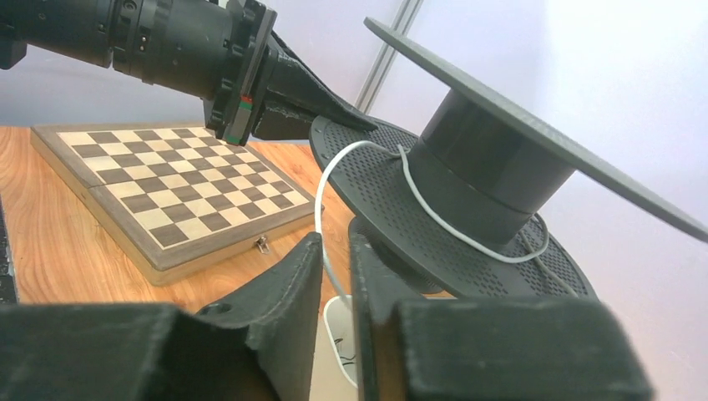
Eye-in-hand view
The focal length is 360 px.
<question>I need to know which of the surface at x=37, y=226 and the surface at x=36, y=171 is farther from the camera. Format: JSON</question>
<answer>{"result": "surface at x=36, y=171"}</answer>
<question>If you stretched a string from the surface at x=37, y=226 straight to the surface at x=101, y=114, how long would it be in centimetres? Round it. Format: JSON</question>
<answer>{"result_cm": 27}</answer>
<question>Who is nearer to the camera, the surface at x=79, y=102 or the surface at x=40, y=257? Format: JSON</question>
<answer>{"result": "surface at x=40, y=257"}</answer>
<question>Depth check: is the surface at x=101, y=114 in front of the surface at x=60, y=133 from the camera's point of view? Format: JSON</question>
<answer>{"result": false}</answer>
